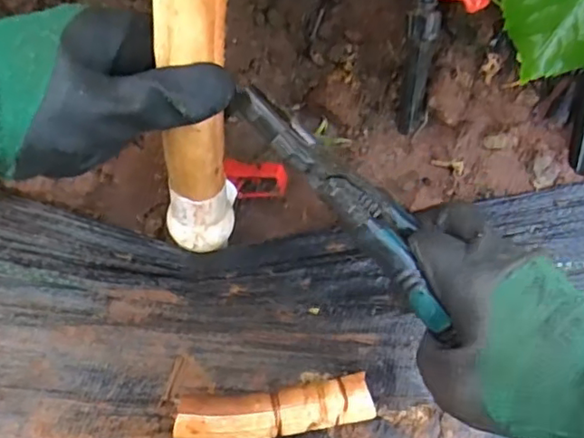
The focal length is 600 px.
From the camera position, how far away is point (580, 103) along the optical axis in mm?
400

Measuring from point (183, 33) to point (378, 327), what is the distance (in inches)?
10.30

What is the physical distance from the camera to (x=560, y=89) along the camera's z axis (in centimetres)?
41.2

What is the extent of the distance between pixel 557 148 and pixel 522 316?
212mm

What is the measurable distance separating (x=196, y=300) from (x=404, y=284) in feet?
0.617

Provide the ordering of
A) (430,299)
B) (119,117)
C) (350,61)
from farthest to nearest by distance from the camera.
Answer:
(350,61) → (430,299) → (119,117)

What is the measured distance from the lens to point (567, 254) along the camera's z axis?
1.421 feet

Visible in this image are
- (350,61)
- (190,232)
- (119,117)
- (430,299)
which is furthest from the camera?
(350,61)

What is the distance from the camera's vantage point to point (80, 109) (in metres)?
0.247

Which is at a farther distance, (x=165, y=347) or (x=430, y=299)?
(x=165, y=347)

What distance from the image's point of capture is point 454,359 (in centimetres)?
27.8

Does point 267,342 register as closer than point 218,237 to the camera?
No

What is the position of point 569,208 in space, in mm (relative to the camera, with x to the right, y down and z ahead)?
(206, -8, 426)

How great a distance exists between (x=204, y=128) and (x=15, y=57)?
8.8cm

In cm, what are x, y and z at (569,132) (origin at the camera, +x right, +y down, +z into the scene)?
(20.5, -6.4, 42.2)

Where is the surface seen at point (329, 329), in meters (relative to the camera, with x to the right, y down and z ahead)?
(0.028, 0.081, 0.438)

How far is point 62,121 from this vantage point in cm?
24.7

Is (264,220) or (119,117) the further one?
(264,220)

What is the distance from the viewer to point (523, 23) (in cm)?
16.6

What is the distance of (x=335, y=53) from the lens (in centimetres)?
40.8

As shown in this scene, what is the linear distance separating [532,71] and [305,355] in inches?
12.34

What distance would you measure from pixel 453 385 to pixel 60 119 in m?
0.209

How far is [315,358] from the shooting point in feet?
1.449
